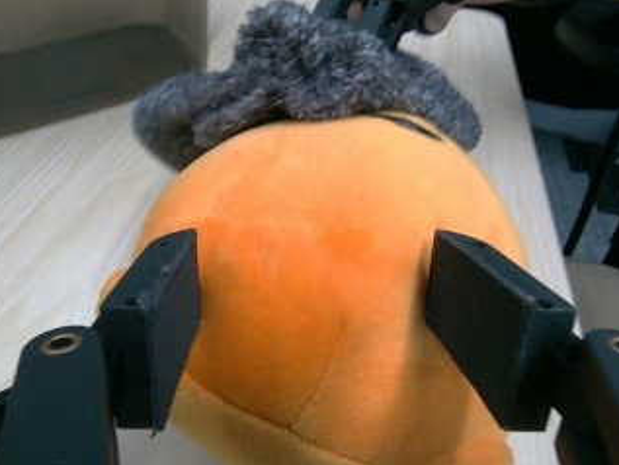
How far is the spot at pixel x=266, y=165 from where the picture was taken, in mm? 110mm
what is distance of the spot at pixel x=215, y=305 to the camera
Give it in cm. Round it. 10cm
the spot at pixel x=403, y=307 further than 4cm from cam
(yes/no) yes
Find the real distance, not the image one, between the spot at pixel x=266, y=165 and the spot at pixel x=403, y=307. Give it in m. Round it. 0.05m
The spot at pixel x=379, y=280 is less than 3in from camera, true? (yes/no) no
